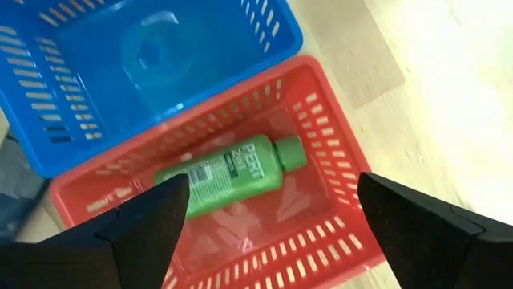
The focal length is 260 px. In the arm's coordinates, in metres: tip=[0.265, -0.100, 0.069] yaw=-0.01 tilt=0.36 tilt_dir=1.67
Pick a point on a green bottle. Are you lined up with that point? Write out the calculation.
Green bottle: pixel (232, 173)
Spot straight below the gripper: (276, 173)
Error right in the image ≈ -0.026 m
Error up in the image ≈ 0.001 m
Image right, in the arm's axes = (cos(yaw), sin(yaw)) = (cos(-0.01), sin(-0.01)) = (1.000, -0.010)
Image up, in the arm's axes = (-sin(yaw), cos(yaw)) = (0.010, 1.000)
Move = error right × image right + error up × image up = -0.026 × (1.000, -0.010) + 0.001 × (0.010, 1.000) = (-0.026, 0.001) m
New position = tip + move = (0.265, -0.100) + (-0.026, 0.001) = (0.239, -0.099) m
Length of the move = √((-0.026)² + 0.001²) = 0.026 m
Lined up (within 0.02 m)? 0.026 ≥ 0.02, so no
